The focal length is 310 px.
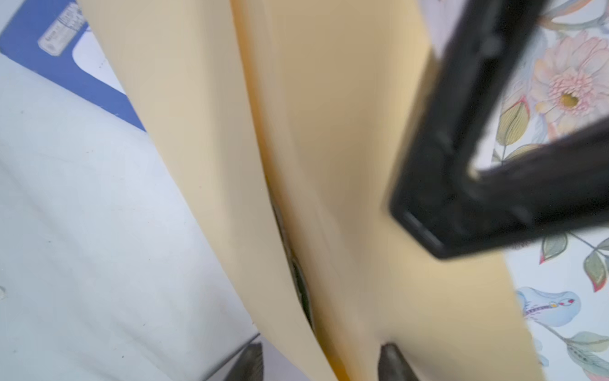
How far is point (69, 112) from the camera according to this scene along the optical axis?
147mm

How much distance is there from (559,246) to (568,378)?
0.184 metres

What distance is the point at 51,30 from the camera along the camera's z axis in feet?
0.450

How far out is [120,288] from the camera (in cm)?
17.7

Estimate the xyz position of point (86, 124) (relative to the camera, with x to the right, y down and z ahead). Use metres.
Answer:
(-0.104, -0.030, 0.151)

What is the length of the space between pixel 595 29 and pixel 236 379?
55.4 centimetres

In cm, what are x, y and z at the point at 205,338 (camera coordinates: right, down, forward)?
(-6.8, 9.6, 21.6)

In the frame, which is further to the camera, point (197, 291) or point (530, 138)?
point (530, 138)

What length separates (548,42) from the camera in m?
0.421

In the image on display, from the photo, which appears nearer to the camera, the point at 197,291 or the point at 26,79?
the point at 26,79

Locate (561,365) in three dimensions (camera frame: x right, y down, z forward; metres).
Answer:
(0.388, 0.245, 0.441)

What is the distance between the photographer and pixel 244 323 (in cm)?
23.3

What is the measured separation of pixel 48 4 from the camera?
5.31 inches

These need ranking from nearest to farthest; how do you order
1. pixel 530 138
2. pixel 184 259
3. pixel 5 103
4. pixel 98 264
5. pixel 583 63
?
1. pixel 5 103
2. pixel 98 264
3. pixel 184 259
4. pixel 583 63
5. pixel 530 138

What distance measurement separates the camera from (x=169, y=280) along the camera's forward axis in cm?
19.2

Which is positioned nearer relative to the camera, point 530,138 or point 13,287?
point 13,287

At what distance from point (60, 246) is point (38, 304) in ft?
0.093

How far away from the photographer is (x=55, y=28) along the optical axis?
13.8 centimetres

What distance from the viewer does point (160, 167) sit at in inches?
6.88

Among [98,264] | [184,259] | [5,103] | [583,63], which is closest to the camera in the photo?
[5,103]

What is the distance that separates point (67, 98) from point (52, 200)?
4.5 centimetres

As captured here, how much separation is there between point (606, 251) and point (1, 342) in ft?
1.972

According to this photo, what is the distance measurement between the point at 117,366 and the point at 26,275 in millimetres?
71
